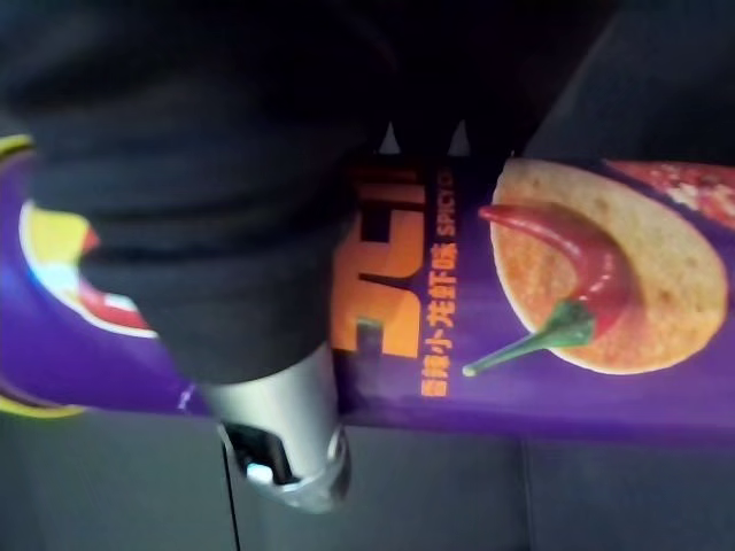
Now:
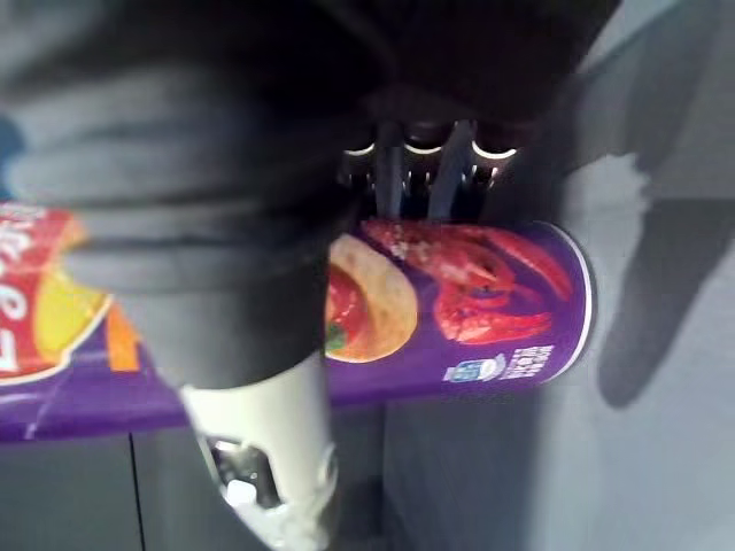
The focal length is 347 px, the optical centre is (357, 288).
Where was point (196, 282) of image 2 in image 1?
moved
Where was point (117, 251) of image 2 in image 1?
moved
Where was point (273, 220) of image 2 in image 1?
on the gripper
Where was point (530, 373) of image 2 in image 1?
out of view
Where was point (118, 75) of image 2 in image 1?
on the gripper
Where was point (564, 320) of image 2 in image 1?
out of view
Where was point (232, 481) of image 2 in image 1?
on the gripper
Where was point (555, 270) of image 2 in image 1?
out of view
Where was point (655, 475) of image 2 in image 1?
out of view
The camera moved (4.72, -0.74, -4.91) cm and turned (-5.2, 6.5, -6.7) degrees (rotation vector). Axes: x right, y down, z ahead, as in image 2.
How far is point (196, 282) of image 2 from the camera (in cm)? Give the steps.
Match in image 1: it moved, so can't triangulate
Depth ≈ 5.1 cm
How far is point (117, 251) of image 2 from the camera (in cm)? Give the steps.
Match in image 1: it moved, so can't triangulate
Depth ≈ 4.9 cm
